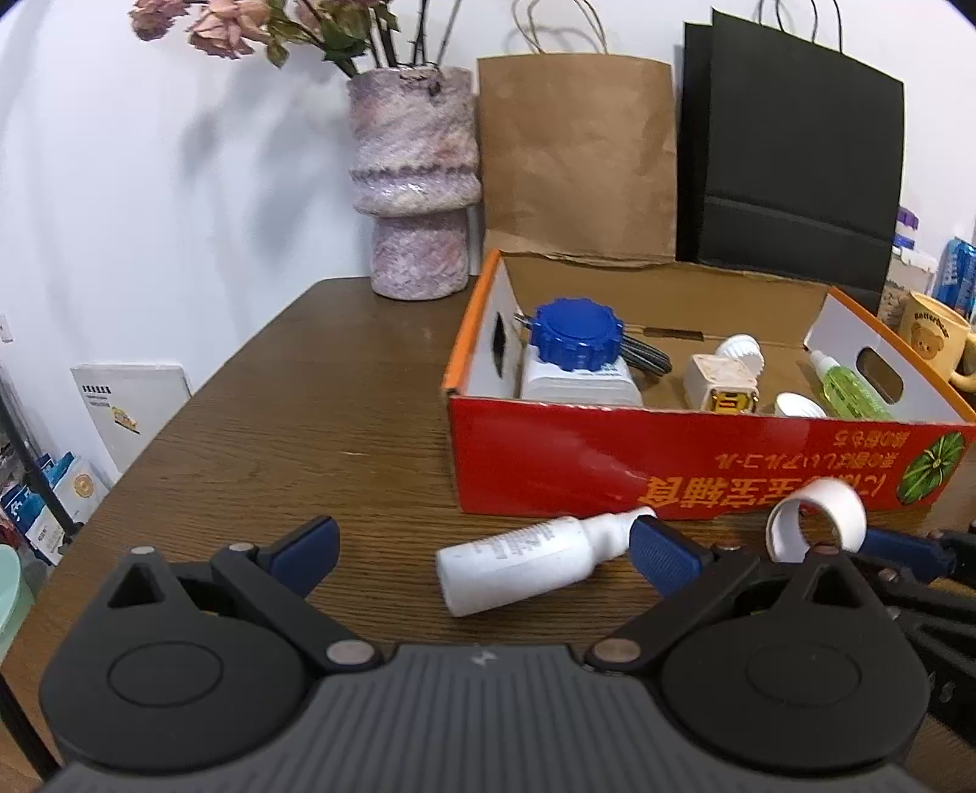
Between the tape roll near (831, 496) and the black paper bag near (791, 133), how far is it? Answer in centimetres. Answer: I'd say 37.9 centimetres.
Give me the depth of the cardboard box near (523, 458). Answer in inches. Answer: Its depth is about 7.6 inches.
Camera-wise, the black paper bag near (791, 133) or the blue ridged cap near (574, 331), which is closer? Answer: The blue ridged cap is in front.
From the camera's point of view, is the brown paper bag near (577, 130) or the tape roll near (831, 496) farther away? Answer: Looks like the brown paper bag.
